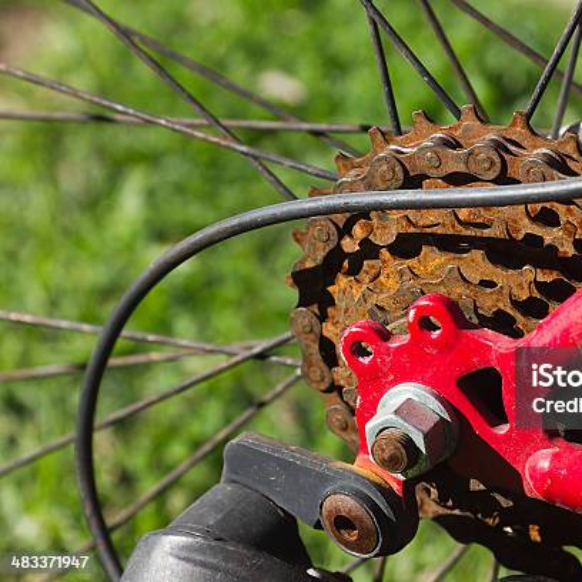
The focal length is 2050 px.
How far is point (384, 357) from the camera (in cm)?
48.1
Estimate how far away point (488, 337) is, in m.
0.471
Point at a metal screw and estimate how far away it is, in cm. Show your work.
Position in the image: (350, 524)
Opposite edges: (325, 498), (374, 549)
Apparent size = sqrt((374 - 325)^2 + (549 - 498)^2) = 71 px
Real size ≈ 1.6 cm
Depth = focal length * real size / apparent size = 2050 * 1.6 / 71 = 46.2 cm
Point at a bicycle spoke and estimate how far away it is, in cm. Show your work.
Position in the image: (196, 457)
Opposite edges: (76, 551), (298, 374)
Apparent size = sqrt((298 - 76)^2 + (551 - 374)^2) = 284 px
Real size ≈ 8.6 cm
Depth = focal length * real size / apparent size = 2050 * 8.6 / 284 = 62.1 cm
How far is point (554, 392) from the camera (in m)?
0.471
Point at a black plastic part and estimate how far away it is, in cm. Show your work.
Position in the image: (314, 485)
Opposite edges: (224, 450), (417, 527)
Apparent size = sqrt((417 - 224)^2 + (527 - 450)^2) = 208 px
Real size ≈ 4.9 cm
Depth = focal length * real size / apparent size = 2050 * 4.9 / 208 = 48.3 cm
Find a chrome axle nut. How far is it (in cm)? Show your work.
Position in the image: (411, 430)
Opposite edges: (383, 467), (438, 395)
Apparent size = sqrt((438 - 383)^2 + (467 - 395)^2) = 91 px
Real size ≈ 2.1 cm
Depth = focal length * real size / apparent size = 2050 * 2.1 / 91 = 47.3 cm
